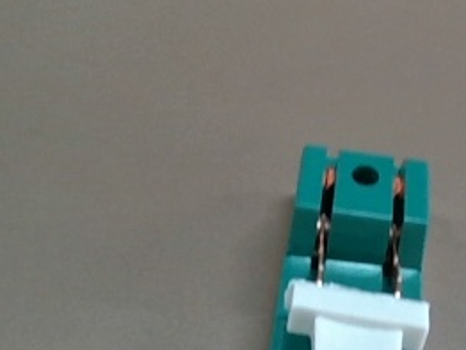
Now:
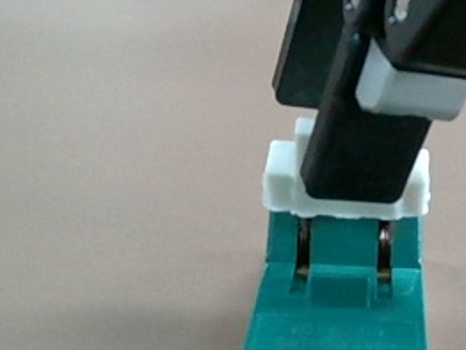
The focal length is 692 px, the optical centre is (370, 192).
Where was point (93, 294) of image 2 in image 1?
[124, 241]
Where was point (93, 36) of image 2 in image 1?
out of view
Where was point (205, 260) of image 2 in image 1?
[223, 203]
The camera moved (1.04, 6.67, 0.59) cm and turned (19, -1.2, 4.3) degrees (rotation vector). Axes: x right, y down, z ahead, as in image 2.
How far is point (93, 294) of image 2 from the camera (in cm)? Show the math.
Same point in image 1: (124, 241)
Lens distortion: small
With the camera's turn undone = (124, 241) rotated by (-19, 1.2, -4.3) degrees = (133, 505)
Shift in y = 505 - 294 = 211 px
Pixels from centre = 505 - 192 = 313 px
Depth = (focal length × move down - pixels from centre × move ahead) / shift = (692 × 6.67 - 313 × 0.59) / 211 = (4615.64 - 184.67) / 211 = 4430.97 / 211 = 21.0 cm
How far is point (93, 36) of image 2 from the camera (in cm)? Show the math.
Same point in image 1: out of view, so can't triangulate
Depth by eye ≈ 42.6 cm
